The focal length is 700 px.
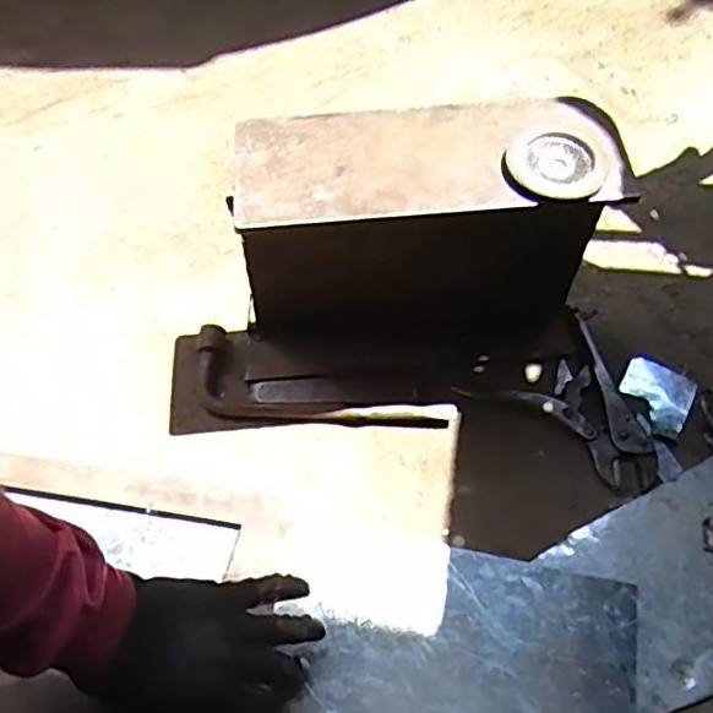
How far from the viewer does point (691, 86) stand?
1015mm

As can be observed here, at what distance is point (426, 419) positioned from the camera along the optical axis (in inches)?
28.66

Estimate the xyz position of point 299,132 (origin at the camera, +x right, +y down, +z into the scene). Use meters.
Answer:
(-0.049, -0.191, 0.600)

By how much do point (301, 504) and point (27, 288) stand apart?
422 millimetres

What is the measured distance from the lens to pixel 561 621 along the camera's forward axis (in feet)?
2.084

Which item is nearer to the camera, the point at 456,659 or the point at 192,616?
the point at 192,616

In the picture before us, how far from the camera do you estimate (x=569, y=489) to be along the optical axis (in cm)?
69.4

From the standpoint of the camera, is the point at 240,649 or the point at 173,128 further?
the point at 173,128

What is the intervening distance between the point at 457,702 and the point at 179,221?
63.3 cm

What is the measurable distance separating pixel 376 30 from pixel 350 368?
0.601 meters

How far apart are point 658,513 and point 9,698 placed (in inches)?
23.39

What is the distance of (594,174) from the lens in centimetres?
55.8

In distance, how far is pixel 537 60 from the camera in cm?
105.2

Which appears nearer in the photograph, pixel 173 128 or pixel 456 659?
pixel 456 659

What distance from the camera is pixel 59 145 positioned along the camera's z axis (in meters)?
0.977

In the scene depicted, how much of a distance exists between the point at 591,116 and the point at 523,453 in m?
0.328

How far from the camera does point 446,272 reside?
0.703 meters

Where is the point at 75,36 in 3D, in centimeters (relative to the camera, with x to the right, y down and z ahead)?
(-43.6, -49.6, 108.9)

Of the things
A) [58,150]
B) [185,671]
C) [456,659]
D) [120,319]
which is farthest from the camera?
[58,150]

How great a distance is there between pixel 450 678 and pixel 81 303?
58.1 cm

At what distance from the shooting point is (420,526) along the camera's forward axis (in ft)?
2.235

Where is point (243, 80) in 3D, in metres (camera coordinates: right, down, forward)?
(-0.164, -0.400, 1.019)

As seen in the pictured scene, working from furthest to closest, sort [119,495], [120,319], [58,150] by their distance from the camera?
[58,150], [120,319], [119,495]
